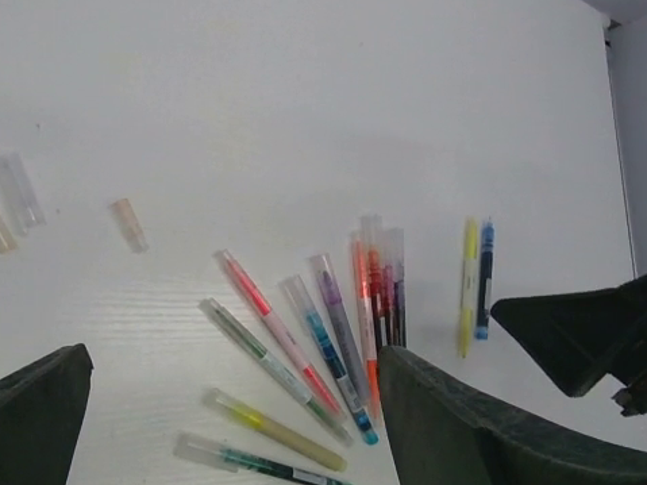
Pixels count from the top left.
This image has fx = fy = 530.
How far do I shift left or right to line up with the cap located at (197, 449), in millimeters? left by 29 mm
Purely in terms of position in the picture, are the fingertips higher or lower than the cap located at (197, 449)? higher
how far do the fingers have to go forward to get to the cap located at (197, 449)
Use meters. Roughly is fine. ~0.05 m
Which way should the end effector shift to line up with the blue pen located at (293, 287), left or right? right
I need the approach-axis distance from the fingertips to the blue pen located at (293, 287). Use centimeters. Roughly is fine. ~17 cm
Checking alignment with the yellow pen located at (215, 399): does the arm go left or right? left
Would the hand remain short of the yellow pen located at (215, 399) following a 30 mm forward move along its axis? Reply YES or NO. YES
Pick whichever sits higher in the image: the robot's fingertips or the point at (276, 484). the robot's fingertips
